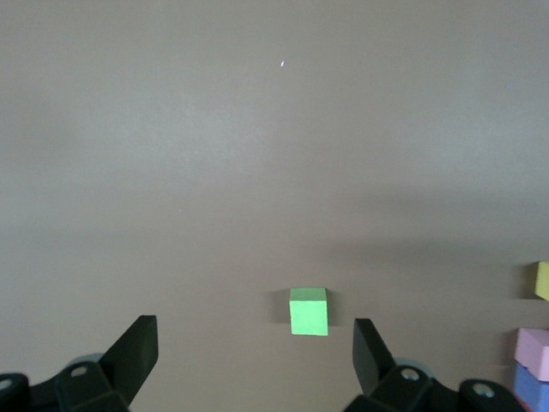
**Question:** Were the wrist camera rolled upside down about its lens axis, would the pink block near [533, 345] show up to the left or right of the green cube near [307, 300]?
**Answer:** left

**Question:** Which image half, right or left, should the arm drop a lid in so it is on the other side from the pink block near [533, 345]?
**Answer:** left

